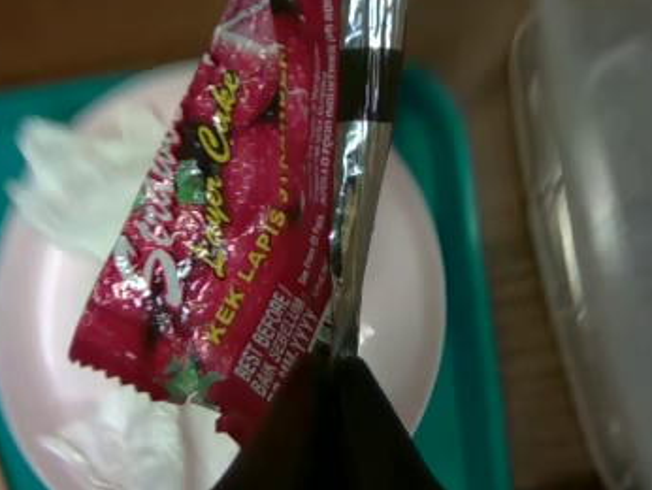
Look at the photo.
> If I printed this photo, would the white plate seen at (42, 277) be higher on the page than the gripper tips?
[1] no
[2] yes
[2]
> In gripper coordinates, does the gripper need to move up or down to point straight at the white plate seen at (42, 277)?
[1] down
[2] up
[1]
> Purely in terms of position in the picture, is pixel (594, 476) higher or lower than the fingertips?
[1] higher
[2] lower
[2]
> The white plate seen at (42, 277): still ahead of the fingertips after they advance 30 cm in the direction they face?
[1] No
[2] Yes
[1]
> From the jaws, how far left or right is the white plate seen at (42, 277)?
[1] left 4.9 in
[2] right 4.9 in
[1]
